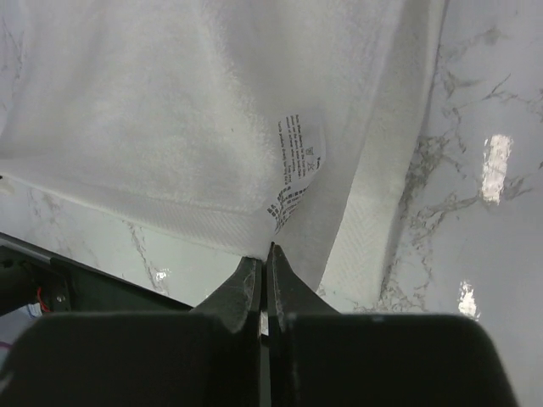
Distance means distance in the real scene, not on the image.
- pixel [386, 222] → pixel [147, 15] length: 253 mm
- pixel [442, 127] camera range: 196 mm
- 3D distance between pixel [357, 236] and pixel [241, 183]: 91 mm
